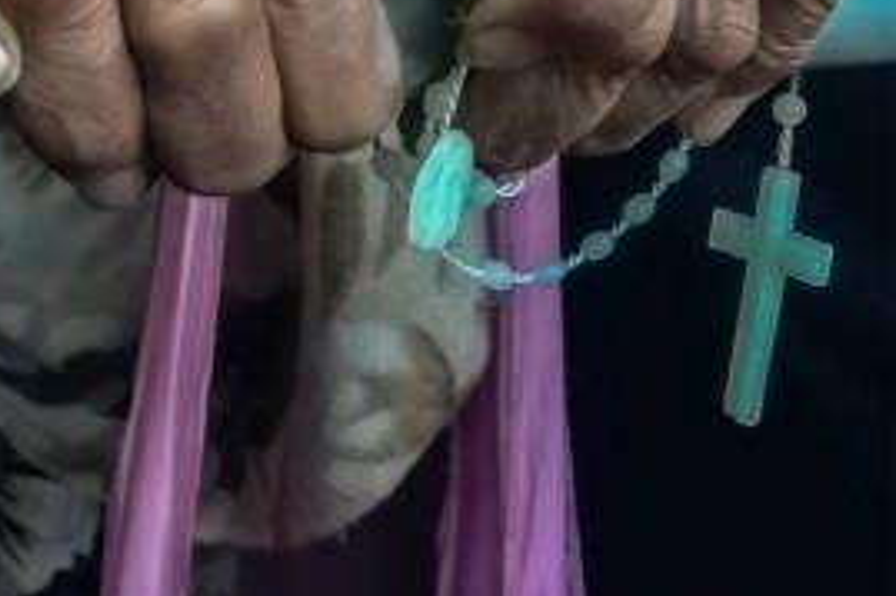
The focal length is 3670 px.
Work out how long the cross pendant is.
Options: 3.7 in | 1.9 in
1.9 in
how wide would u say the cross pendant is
0.9 in
